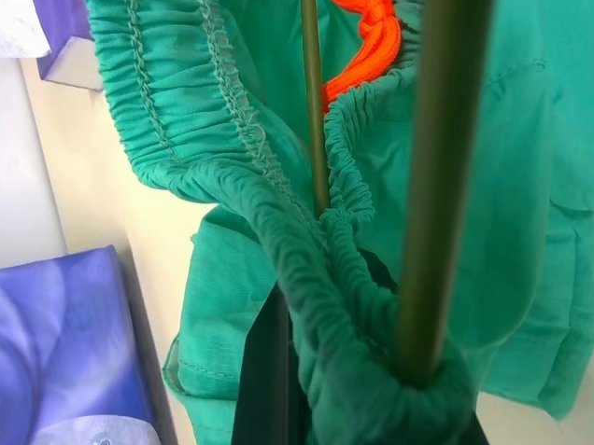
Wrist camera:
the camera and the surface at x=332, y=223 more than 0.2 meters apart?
No.
